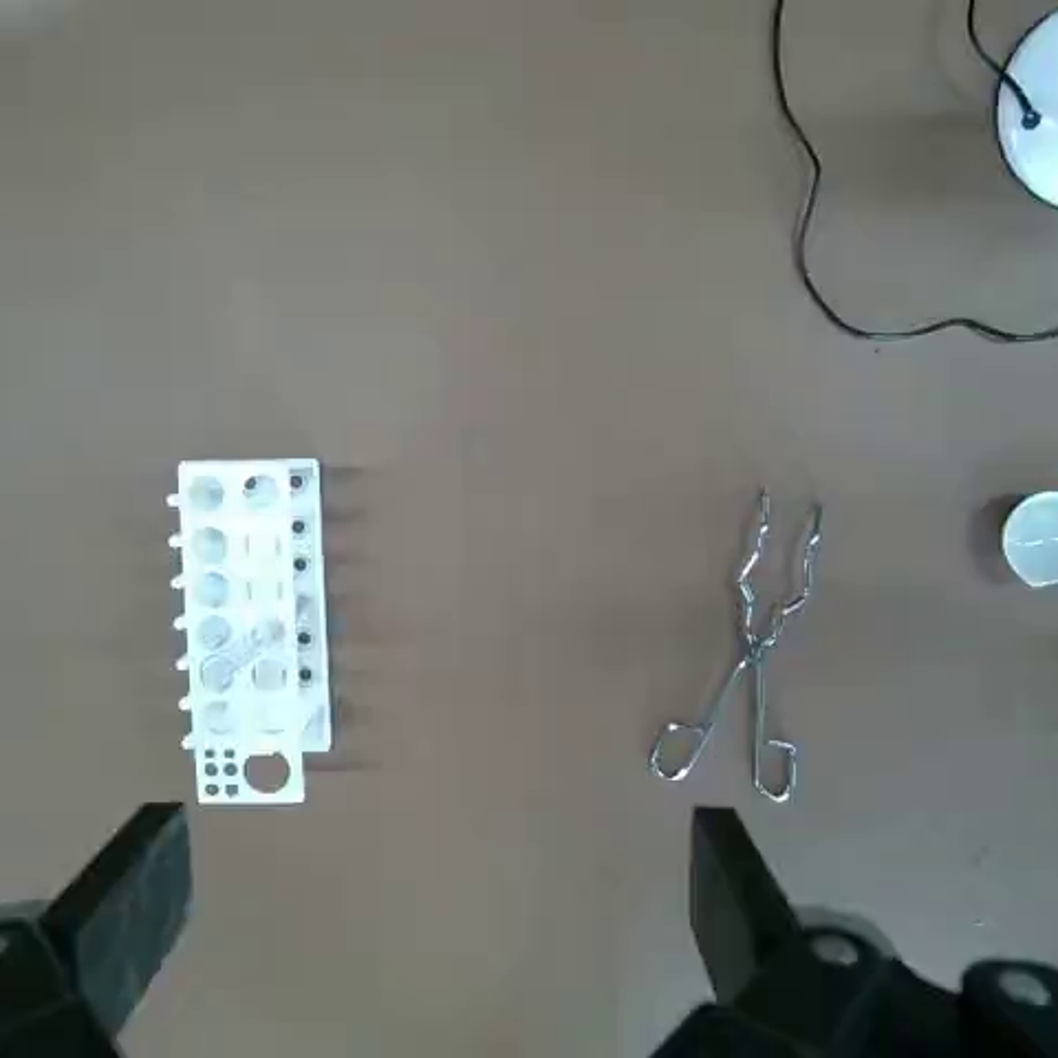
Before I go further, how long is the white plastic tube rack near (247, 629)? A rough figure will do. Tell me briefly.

About 221 millimetres.

